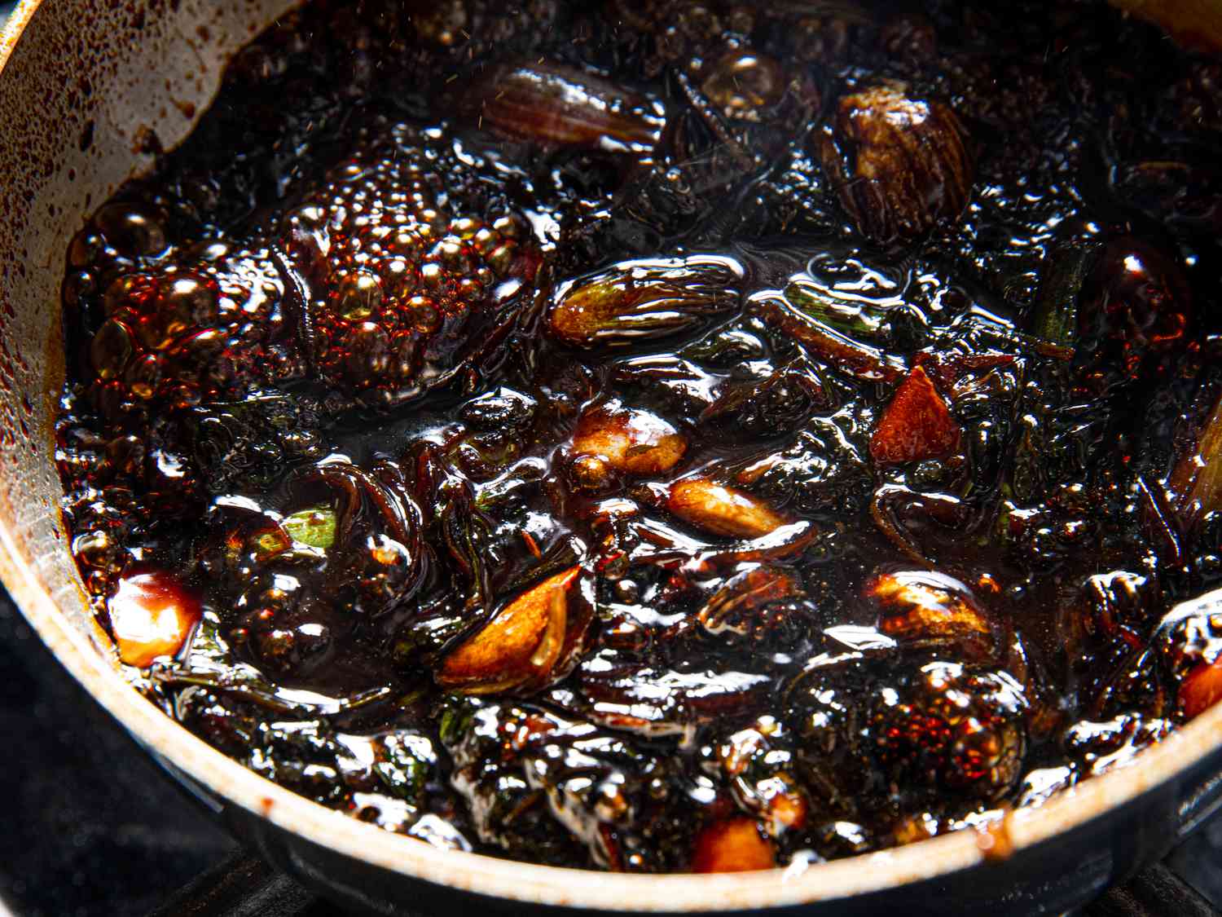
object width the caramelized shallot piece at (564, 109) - 0.7 inches
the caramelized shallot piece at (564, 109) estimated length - 1.7 inches
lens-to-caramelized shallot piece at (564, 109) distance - 14.4 inches
